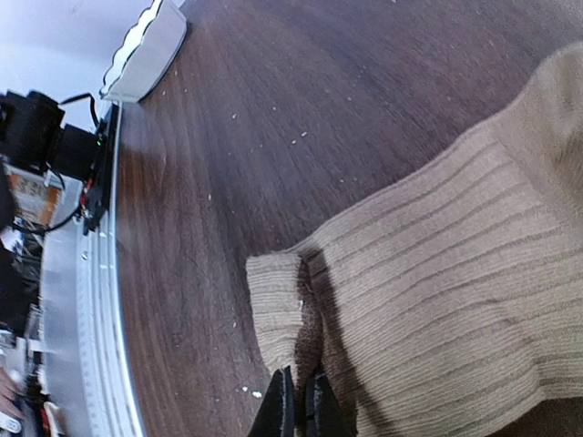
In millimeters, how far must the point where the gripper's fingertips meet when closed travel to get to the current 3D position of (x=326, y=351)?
13

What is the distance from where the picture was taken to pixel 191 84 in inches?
8.74

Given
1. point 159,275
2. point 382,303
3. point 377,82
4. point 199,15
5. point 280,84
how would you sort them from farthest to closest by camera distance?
point 199,15
point 159,275
point 280,84
point 377,82
point 382,303

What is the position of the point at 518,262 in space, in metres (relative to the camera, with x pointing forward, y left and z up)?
(0.067, -0.059, -0.012)

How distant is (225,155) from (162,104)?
0.460 feet

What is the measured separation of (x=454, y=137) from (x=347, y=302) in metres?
0.064

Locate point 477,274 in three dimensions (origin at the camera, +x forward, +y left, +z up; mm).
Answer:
(74, -50, -16)

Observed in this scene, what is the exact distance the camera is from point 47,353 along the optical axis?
0.413 metres

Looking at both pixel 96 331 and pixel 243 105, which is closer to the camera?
pixel 243 105

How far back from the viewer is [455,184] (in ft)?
0.278

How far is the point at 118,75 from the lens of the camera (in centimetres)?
25.3

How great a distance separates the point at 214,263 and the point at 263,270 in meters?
0.047

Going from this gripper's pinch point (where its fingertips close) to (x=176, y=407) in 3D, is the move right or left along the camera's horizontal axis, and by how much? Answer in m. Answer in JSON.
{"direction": "left", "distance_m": 0.069}

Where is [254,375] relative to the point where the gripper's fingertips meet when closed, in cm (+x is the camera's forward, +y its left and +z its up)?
(2.2, 1.9, -1.1)

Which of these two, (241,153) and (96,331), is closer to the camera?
(241,153)

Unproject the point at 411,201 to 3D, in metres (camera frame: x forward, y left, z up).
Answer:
(0.093, -0.036, 0.005)

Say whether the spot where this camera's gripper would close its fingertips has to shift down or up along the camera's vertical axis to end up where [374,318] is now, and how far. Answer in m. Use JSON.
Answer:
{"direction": "up", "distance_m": 0.023}

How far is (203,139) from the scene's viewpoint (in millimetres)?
182

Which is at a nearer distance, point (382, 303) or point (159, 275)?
point (382, 303)

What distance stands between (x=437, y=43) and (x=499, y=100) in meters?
0.036

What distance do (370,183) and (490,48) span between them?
6.8 centimetres

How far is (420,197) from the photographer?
9.2cm

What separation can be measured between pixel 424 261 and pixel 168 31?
0.315 metres

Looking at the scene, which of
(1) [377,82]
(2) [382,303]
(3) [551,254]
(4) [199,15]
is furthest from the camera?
(4) [199,15]

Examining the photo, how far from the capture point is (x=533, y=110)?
0.072 m

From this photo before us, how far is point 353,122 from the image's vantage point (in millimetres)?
115

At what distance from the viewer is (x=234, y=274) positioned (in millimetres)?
135
